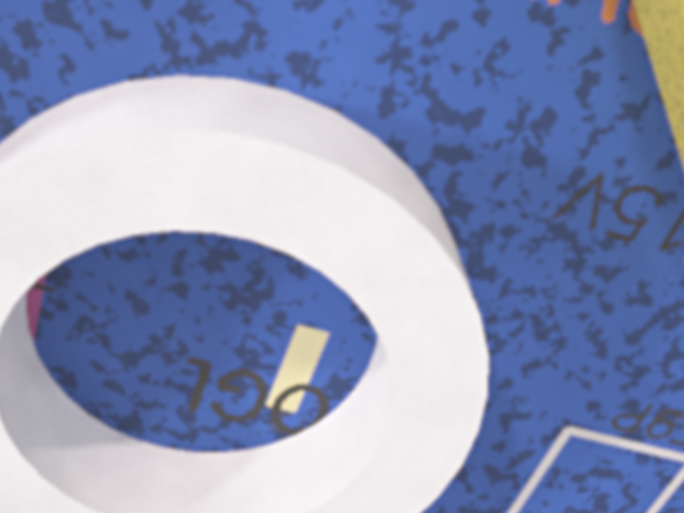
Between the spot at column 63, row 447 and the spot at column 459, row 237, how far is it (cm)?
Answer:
About 9.6 cm apart.
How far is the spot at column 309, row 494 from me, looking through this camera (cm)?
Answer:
17.4 cm from the camera.
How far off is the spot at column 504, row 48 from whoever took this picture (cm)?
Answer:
Looks like 14.5 cm.
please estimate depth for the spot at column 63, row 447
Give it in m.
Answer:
The spot at column 63, row 447 sits about 0.172 m away.
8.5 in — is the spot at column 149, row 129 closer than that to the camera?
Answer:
yes
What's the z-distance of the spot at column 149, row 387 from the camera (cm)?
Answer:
The depth is 18.1 cm.
